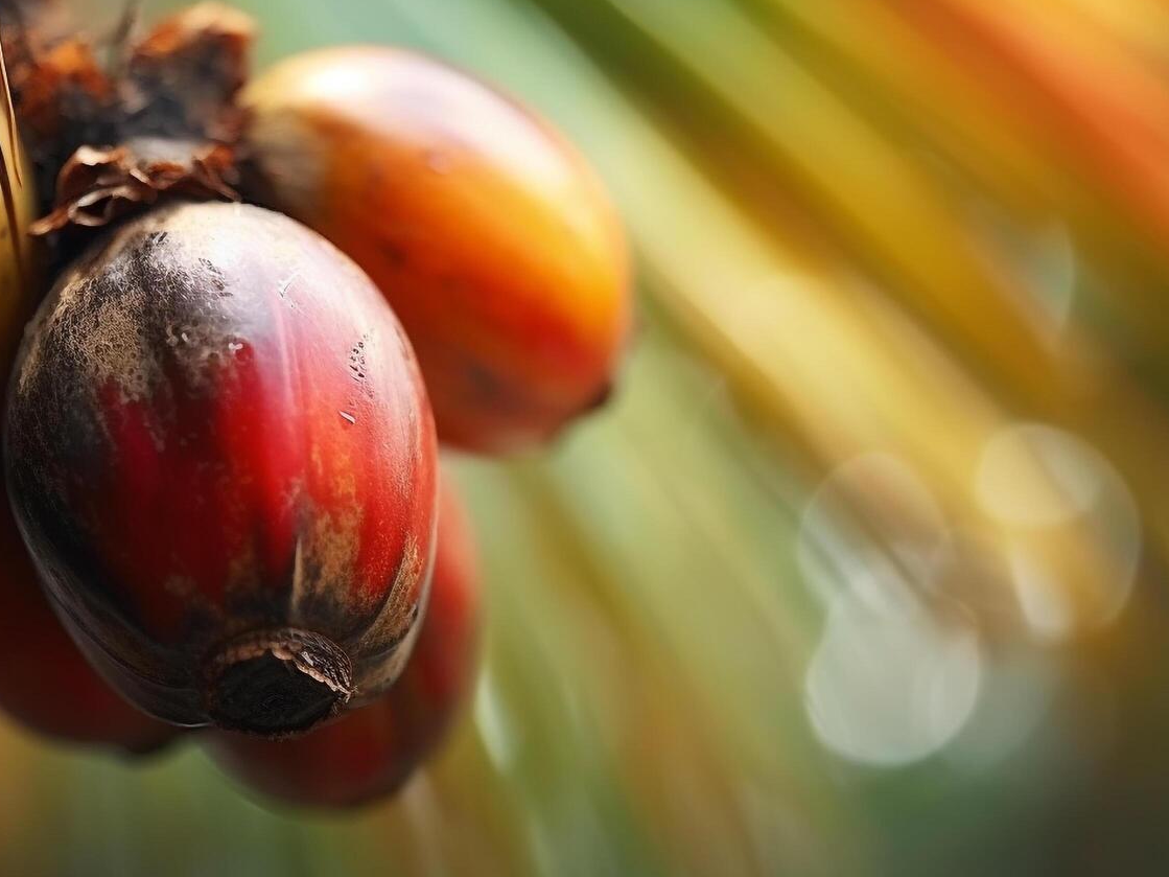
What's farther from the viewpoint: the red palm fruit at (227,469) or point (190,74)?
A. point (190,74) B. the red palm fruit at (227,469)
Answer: A
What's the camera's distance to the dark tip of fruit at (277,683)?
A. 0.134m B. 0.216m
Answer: A
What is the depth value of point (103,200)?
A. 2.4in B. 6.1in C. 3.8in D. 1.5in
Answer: B
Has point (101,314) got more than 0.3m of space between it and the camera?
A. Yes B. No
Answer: B
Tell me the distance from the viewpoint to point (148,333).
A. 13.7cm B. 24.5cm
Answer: A
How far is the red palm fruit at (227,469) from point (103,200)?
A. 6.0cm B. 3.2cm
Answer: B
